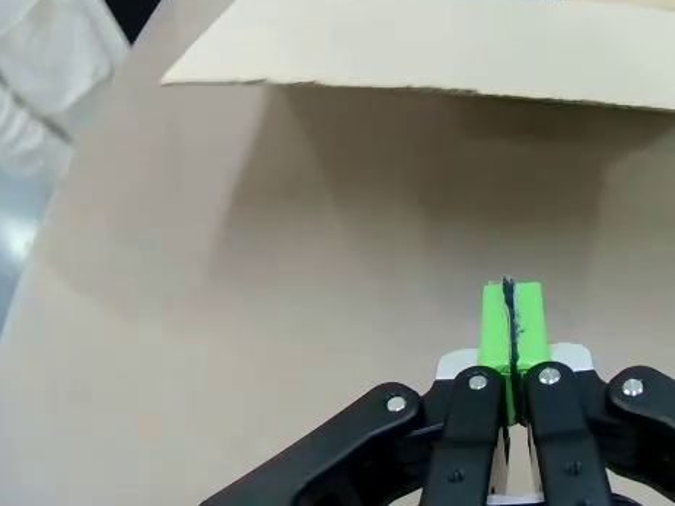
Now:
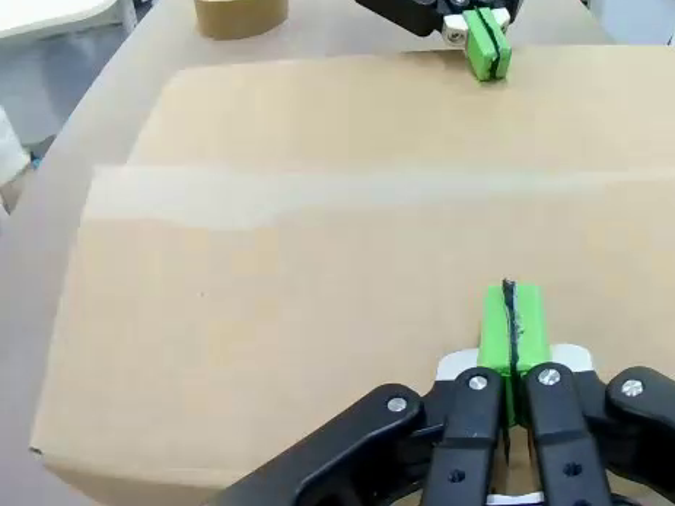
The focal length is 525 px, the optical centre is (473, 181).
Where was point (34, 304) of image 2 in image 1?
out of view
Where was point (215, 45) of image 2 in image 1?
out of view
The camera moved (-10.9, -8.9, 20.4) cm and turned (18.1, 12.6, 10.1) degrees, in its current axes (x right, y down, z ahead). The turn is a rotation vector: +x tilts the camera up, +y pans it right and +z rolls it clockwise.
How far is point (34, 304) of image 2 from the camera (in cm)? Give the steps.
Match in image 1: out of view, so can't triangulate
Estimated depth ~ 25.9 cm
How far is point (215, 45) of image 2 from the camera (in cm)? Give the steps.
Match in image 1: out of view, so can't triangulate
Estimated depth ~ 53.0 cm
